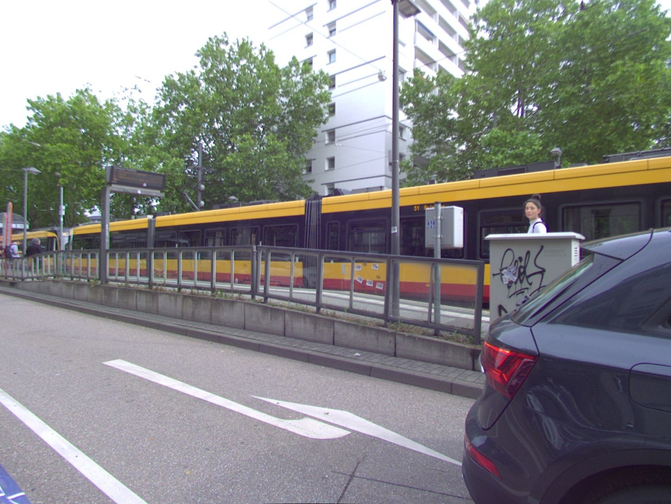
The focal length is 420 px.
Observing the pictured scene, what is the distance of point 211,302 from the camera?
774cm

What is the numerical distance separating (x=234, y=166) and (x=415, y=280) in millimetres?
29866

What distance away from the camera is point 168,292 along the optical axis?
8.94 metres

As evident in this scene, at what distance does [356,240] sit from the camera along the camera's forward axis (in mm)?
15640

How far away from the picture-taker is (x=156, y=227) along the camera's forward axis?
67.8 feet

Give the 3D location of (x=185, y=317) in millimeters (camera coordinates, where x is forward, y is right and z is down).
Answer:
(8365, -3043, 1299)

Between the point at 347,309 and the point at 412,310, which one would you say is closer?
the point at 347,309

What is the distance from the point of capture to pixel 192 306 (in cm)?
817

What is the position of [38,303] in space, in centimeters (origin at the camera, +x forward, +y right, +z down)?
(1262, -928, 156)

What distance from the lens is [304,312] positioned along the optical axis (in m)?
6.35

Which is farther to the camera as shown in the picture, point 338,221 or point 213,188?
point 213,188

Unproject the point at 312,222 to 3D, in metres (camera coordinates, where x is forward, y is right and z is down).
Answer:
(14.18, -0.80, -0.97)

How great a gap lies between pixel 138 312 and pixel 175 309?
5.50 feet

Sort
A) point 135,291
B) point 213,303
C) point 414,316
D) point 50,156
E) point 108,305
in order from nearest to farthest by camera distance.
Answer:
point 414,316, point 213,303, point 135,291, point 108,305, point 50,156

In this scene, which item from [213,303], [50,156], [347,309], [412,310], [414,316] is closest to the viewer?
[347,309]

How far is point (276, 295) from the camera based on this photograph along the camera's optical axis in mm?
7950

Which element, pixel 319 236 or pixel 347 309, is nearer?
pixel 347 309

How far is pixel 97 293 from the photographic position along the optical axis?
11011mm

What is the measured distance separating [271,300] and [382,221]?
5816mm

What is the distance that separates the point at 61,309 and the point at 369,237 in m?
10.1

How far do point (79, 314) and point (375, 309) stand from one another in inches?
314

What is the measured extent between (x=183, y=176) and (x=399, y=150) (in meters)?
35.6

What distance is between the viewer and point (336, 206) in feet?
44.4
